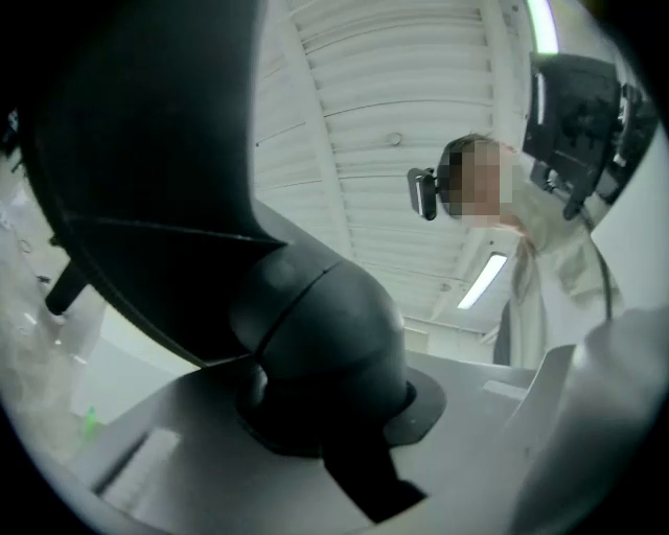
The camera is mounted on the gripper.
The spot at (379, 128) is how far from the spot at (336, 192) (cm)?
89.0 centimetres

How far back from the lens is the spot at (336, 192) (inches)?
73.6 inches

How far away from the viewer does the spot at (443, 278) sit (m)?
2.197 metres

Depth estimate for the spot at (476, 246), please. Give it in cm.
138.8 centimetres

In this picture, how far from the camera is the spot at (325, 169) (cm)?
161.6 centimetres

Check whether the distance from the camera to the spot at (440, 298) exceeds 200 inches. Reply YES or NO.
NO

